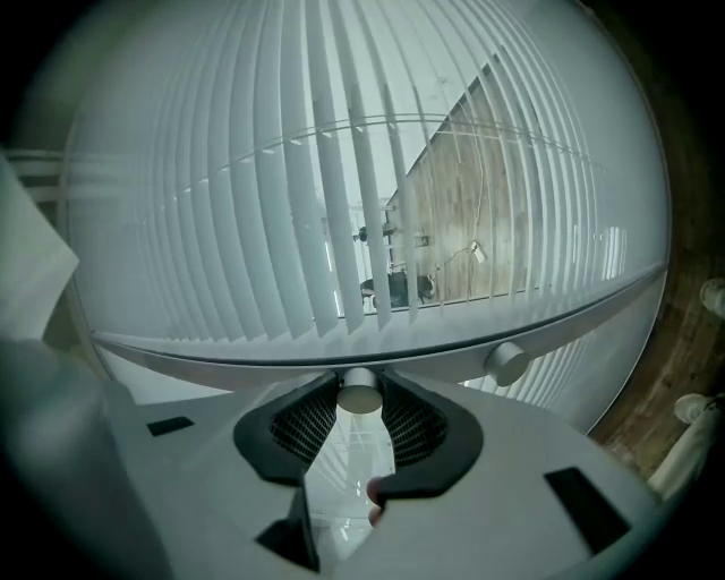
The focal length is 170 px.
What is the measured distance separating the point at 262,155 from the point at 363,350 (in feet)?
0.56

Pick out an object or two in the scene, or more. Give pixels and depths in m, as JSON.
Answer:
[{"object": "small round silver knob", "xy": [359, 392], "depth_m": 0.101}, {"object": "blinds", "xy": [317, 205], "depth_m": 0.111}]

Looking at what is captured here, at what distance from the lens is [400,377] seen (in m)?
0.10

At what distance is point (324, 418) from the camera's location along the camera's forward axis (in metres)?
0.09

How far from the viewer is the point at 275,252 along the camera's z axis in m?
0.12

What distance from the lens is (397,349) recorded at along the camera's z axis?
0.368 feet

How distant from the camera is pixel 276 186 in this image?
10.8 centimetres

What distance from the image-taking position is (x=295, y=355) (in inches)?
4.66

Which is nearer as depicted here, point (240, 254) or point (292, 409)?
point (292, 409)

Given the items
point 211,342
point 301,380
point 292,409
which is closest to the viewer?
point 292,409

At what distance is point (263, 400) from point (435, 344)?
4.24 inches

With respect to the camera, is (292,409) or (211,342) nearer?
(292,409)

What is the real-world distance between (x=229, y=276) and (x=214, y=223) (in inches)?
1.90

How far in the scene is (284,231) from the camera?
0.375 ft

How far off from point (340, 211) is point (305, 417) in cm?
12.4

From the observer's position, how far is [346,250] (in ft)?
0.38

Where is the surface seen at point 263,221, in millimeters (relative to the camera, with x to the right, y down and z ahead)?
(-74, -50, 113)

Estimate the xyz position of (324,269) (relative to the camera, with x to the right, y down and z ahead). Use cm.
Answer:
(-2.7, -1.4, 11.9)
